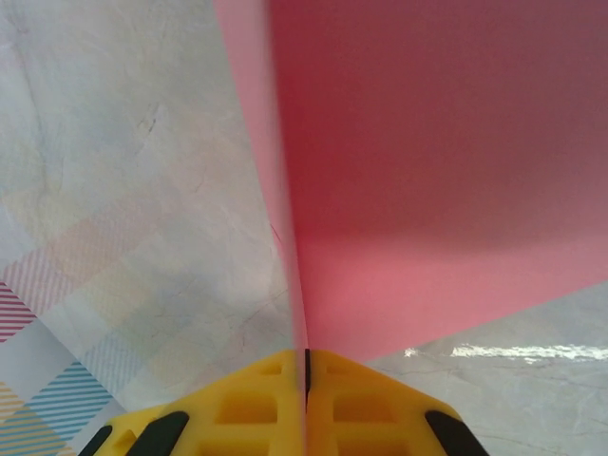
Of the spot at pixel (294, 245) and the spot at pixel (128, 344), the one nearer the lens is the spot at pixel (294, 245).
